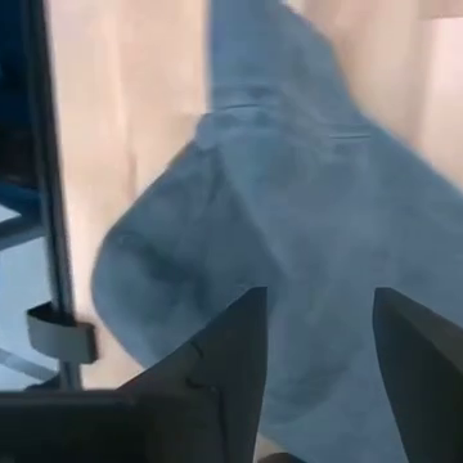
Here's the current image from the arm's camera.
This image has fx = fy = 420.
What forward advance puts the fingertips level with the grey hat at (327, 219) in cm? Round it. Spell it out.

Eight centimetres

